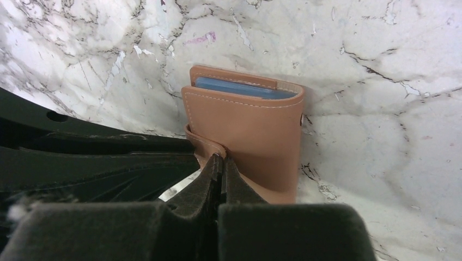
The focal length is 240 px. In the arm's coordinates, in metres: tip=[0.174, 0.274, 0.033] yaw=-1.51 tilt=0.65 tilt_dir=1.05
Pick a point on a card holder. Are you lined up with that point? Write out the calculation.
Card holder: pixel (245, 131)
Where the gripper would land if lowered straight down: (241, 145)
Error right in the image ~ 0.014 m
Error up in the image ~ 0.026 m
Image right, in the arm's axes = (cos(yaw), sin(yaw)) = (cos(-1.51), sin(-1.51)) = (0.061, -0.998)
Image up, in the arm's axes = (-sin(yaw), cos(yaw)) = (0.998, 0.061)
Move = error right * image right + error up * image up = 0.014 * (0.061, -0.998) + 0.026 * (0.998, 0.061) = (0.027, -0.012) m
Target = tip + move = (0.174, 0.274) + (0.027, -0.012) = (0.201, 0.262) m
Length of the move = sqrt(0.027**2 + (-0.012)**2) = 0.030 m
Lined up (within 0.02 m)? 0.030 >= 0.02, so no
